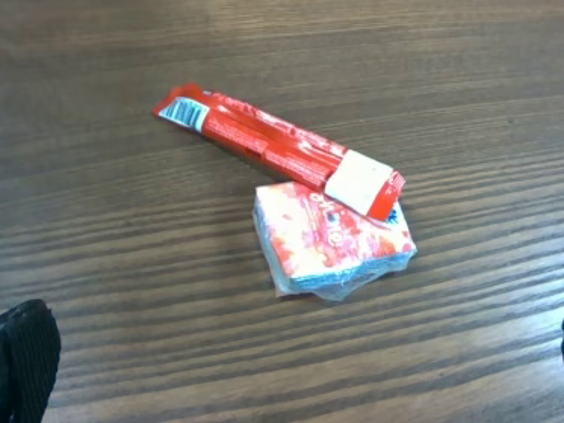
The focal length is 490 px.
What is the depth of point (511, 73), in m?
0.371
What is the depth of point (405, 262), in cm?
25.0
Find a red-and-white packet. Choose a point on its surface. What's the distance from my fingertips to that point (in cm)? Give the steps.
Where the fingertips would meet: at (308, 325), depth ≈ 9.5 cm
Red-and-white packet: at (319, 163), depth ≈ 25.5 cm
Forward = object depth - fingertip depth = 25.5 - 9.5 = 16.0 cm
Right of the fingertips ≈ 0.4 cm
Down from the fingertips ≈ -2.8 cm
Distance = sqrt(forward^2 + right^2 + down^2) = sqrt(16.0^2 + 0.4^2 + (-2.8)^2) = 16.2 cm
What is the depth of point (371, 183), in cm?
24.8
